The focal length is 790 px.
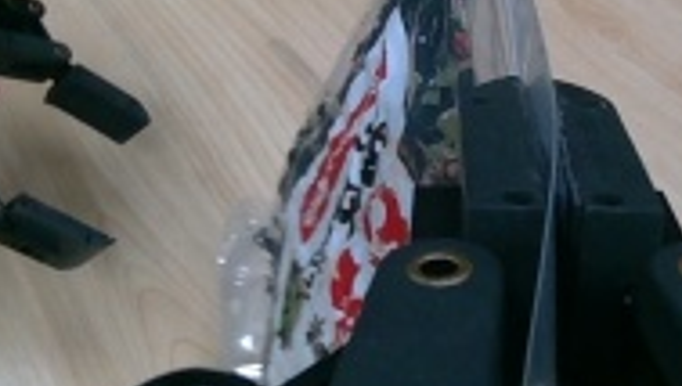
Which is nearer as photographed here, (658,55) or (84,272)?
(84,272)

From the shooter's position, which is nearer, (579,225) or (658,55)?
(579,225)

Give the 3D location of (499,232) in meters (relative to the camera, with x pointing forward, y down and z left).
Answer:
(0.079, 0.004, -0.016)

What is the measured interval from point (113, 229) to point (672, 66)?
0.298 metres

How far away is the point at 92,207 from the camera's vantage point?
0.387 meters

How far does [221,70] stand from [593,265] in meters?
0.370

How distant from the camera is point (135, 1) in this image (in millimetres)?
464

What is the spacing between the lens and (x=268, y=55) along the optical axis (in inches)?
17.05

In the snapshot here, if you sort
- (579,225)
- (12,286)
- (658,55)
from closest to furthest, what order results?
(579,225) → (12,286) → (658,55)

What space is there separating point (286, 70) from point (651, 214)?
0.363 meters

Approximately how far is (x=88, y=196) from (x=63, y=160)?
2.7 centimetres

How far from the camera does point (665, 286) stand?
0.067 meters

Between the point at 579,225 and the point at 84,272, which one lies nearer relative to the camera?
the point at 579,225

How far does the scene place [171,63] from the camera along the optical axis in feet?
1.426

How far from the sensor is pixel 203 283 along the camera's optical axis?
0.360m

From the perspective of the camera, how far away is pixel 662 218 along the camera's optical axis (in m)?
0.075

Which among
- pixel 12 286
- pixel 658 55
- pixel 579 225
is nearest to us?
pixel 579 225

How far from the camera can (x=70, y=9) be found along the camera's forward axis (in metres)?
0.463

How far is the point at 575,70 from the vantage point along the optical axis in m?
0.412

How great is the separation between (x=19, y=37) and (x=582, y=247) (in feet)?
1.002

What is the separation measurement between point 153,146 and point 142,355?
0.108 meters

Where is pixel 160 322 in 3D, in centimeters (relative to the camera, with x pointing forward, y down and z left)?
(35.2, 5.4, 7.4)

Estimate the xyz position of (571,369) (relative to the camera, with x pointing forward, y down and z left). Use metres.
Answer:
(0.082, 0.019, -0.024)
